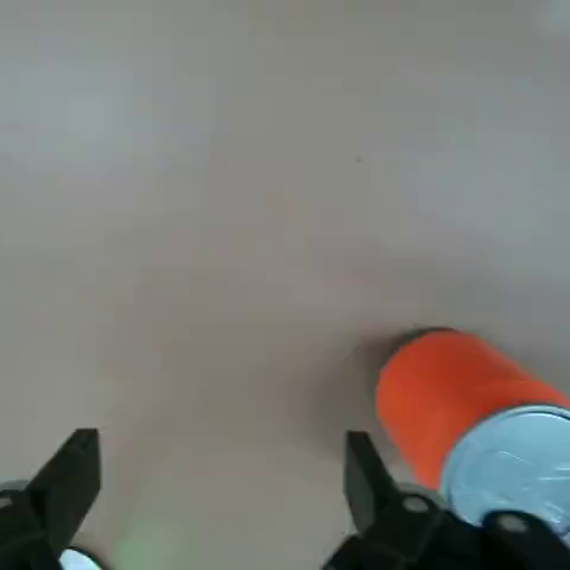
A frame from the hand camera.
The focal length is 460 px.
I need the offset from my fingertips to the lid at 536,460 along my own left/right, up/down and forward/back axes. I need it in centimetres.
27.2 centimetres to the right; 14.0 centimetres down; 26.0 centimetres forward

